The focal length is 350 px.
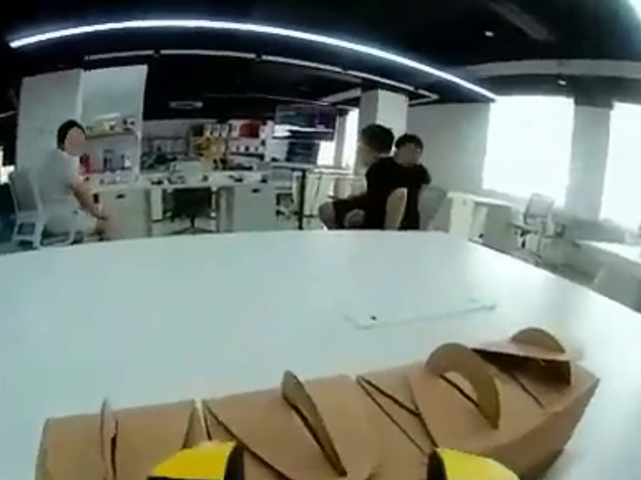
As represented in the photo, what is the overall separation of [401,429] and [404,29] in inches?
165.10

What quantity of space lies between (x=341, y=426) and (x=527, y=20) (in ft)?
12.71

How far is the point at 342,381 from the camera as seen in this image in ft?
0.66

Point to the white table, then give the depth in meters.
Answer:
(234, 299), 0.521 meters

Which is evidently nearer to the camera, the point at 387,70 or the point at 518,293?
the point at 518,293

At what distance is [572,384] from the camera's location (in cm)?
19.9

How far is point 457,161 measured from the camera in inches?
210.35

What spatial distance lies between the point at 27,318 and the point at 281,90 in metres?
6.11

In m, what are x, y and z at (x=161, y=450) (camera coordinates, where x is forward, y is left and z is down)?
(0.123, 0.072, 0.091)

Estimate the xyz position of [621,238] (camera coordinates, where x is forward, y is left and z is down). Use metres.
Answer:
(3.127, -3.664, -0.187)

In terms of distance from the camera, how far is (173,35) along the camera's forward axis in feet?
11.74

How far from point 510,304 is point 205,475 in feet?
2.11

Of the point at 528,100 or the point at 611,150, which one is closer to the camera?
the point at 611,150

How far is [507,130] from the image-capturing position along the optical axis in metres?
4.54

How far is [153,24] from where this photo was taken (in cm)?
281.2

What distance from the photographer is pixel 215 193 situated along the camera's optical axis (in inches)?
132.01

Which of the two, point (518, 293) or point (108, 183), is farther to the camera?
point (108, 183)

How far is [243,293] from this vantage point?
546 mm
